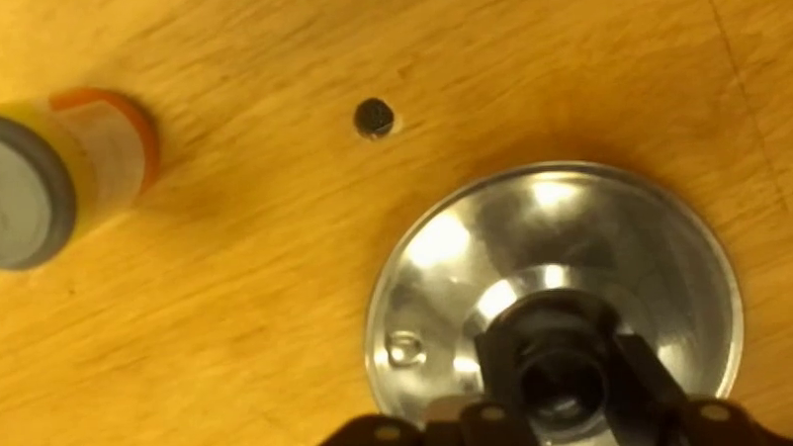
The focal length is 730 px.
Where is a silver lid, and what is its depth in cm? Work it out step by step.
Location: (562, 223)
Opposite edges: (371, 301), (731, 271)
Size in pixels = sqrt((731 - 371)^2 + (301 - 271)^2) = 361 px
Actual size ≈ 8.9 cm
Distance from the camera = focal length * actual size / size in pixels = 730 * 8.9 / 361 = 18.0 cm
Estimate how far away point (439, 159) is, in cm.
17.6
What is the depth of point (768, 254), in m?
0.183
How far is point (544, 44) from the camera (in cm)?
16.6
